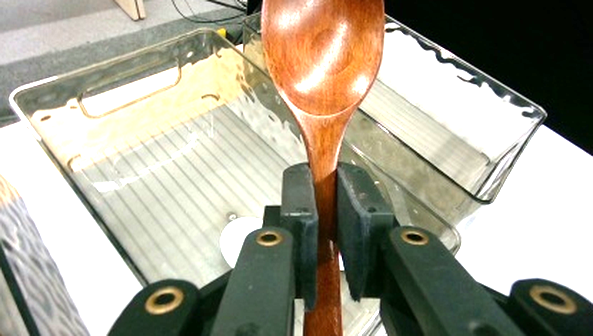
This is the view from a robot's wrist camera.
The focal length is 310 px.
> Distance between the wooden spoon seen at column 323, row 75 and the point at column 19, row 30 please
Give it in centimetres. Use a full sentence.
The distance from the wooden spoon seen at column 323, row 75 to the point at column 19, row 30 is 168.1 centimeters.
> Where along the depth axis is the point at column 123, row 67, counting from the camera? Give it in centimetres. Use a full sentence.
Along the camera's viewing axis, the point at column 123, row 67 is 23.9 centimeters out.
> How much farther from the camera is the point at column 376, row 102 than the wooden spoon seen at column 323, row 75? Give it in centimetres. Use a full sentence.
The point at column 376, row 102 sits deeper in the scene than the wooden spoon seen at column 323, row 75, by 27.7 centimeters.
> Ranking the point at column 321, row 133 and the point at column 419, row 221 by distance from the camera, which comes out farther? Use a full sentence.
Between the point at column 321, row 133 and the point at column 419, row 221, the object deeper in the scene is the point at column 419, row 221.
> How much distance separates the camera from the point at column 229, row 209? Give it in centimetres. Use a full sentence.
The distance between the lens and the point at column 229, row 209 is 25.4 centimeters.
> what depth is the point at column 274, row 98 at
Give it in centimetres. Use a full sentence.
Along the camera's viewing axis, the point at column 274, row 98 is 25.7 centimeters out.
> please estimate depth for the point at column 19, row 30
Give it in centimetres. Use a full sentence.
The image puts the point at column 19, row 30 at a depth of 123.5 centimeters.
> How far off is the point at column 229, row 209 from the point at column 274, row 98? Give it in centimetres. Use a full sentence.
The distance separating the point at column 274, row 98 and the point at column 229, row 209 is roughly 9.8 centimeters.
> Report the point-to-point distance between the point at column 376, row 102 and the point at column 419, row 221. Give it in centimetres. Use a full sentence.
The estimated distance from the point at column 419, row 221 to the point at column 376, row 102 is 20.2 centimeters.
